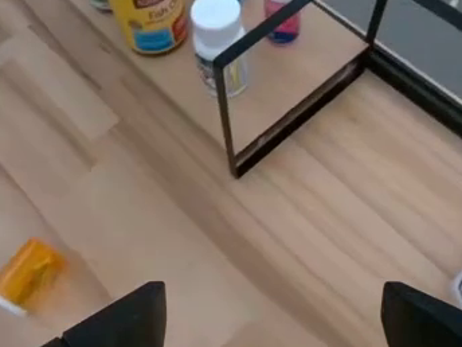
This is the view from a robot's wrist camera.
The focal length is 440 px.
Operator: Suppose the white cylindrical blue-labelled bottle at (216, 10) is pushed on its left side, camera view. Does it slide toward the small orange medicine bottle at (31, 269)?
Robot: no
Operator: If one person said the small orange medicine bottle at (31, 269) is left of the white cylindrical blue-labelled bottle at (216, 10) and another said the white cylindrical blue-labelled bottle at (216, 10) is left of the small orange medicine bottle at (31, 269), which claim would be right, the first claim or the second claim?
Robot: the first claim
